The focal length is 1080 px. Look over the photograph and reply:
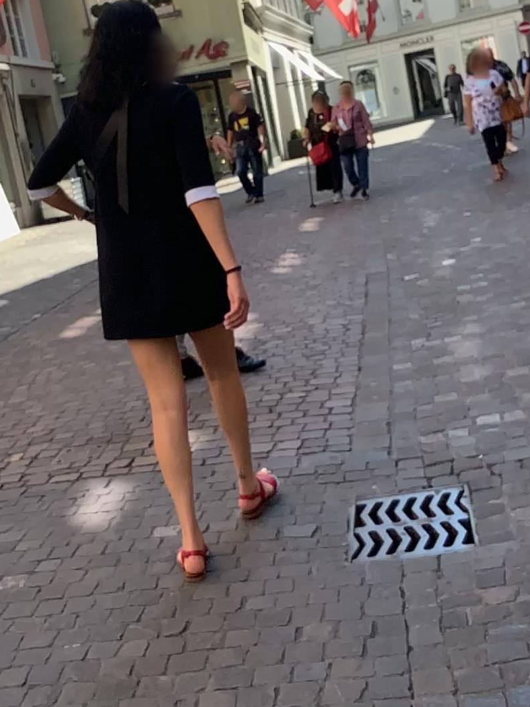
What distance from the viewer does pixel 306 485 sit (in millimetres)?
3875

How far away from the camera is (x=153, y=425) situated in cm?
324

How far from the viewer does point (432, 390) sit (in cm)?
476

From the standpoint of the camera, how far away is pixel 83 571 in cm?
342

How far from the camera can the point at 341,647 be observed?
2717mm

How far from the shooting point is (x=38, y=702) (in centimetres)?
266

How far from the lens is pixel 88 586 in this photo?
10.8ft

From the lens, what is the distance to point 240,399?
367 cm

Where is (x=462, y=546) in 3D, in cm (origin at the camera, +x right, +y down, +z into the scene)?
(57, 55, 319)

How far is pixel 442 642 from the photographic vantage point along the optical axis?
8.71ft
